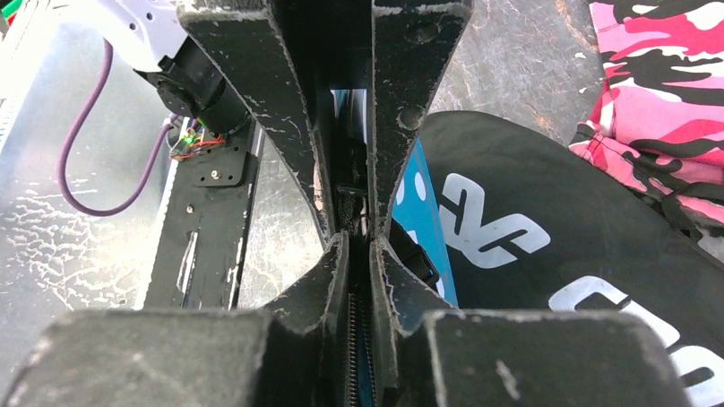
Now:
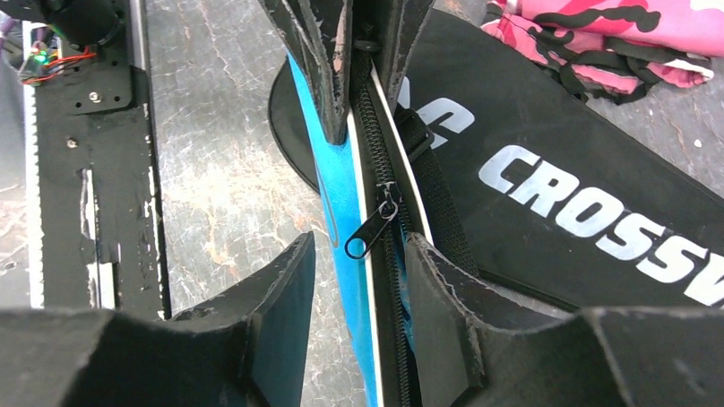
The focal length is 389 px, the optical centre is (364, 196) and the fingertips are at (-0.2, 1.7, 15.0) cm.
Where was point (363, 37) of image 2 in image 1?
[348, 183]
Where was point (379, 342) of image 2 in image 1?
out of view
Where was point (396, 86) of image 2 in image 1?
[383, 228]
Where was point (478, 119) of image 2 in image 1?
[555, 242]
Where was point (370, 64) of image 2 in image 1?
[360, 204]
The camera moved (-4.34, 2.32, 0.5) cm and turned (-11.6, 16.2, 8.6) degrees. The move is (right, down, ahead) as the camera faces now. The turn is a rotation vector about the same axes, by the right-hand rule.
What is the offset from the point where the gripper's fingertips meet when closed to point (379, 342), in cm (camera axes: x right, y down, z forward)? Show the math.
In image 1: out of view, so can't triangulate
Depth by eye ≈ 14.0 cm
Right of the camera = (x − centre x) × depth ÷ focal length = (379 − 364) × 14.0 ÷ 389 = 0.5 cm
Down from the camera = (y − centre y) × depth ÷ focal length = (342 − 196) × 14.0 ÷ 389 = 5.3 cm
Offset = (right, down, depth) − fingertips = (0.5, 5.3, 14.0) − (-0.2, 1.7, 15.0) = (0.7, 3.6, -1.0) cm
Would the fingertips close on that exact spot? maybe
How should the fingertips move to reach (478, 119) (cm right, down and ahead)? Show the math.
In image 1: (555, 242)
Lens distortion: small
Corrected for the turn = (555, 242) rotated by (11.6, -16.2, -8.6) degrees = (431, 143)
Disparity in x = 431 − 478 = -47 px
Pixels from centre = 431 − 364 = 67 px
Depth = (focal length × move right − pixels from centre × move ahead) ÷ disparity = (389 × (-4.34) − 67 × 0.5) ÷ (-47) = (-1688.26 − 33.5) ÷ (-47) = -1721.76 ÷ (-47) = 36.6 cm
Right of the camera = (x − centre x) × depth ÷ focal length = (478 − 364) × 36.6 ÷ 389 = 10.7 cm
Down from the camera = (y − centre y) × depth ÷ focal length = (119 − 196) × 36.6 ÷ 389 = -7.2 cm
Offset = (right, down, depth) − fingertips = (10.7, -7.2, 36.6) − (-0.2, 1.7, 15.0) = (10.9, -8.9, 21.6) cm
Would the fingertips close on that exact spot? no
